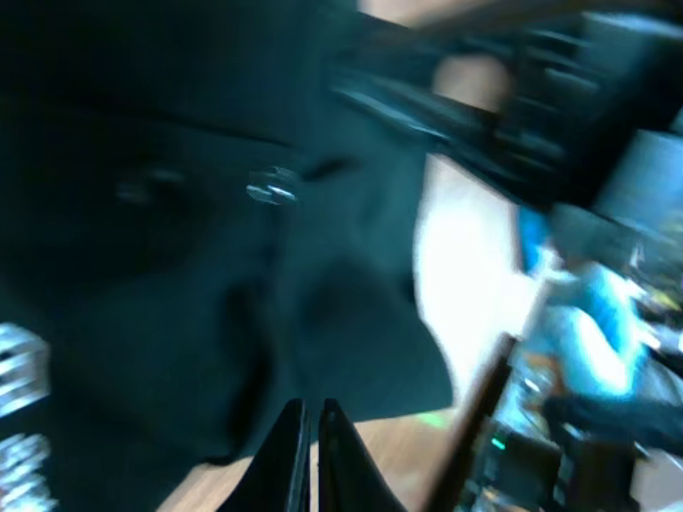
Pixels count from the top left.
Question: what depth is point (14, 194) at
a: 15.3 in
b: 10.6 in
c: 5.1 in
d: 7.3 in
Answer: c

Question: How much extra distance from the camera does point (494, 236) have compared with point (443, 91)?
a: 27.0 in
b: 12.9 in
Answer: b

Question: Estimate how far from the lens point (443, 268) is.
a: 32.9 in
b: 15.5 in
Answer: b

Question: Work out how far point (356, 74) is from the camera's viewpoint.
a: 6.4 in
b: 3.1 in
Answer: a

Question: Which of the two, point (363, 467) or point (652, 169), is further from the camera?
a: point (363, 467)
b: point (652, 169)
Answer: b

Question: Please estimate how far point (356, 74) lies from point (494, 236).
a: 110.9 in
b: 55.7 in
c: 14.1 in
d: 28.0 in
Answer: c

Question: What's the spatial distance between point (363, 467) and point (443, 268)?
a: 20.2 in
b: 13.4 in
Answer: b

